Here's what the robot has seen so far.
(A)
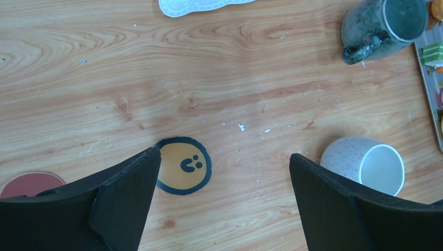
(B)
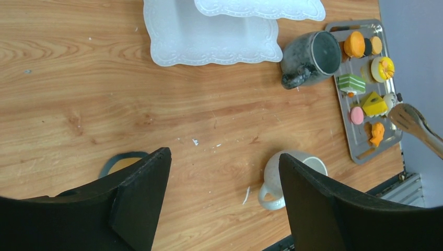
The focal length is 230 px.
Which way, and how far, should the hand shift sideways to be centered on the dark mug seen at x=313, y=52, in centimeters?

14.5 to the right

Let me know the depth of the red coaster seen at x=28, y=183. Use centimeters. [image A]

27.7

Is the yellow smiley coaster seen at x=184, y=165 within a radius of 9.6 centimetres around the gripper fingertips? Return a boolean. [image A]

False

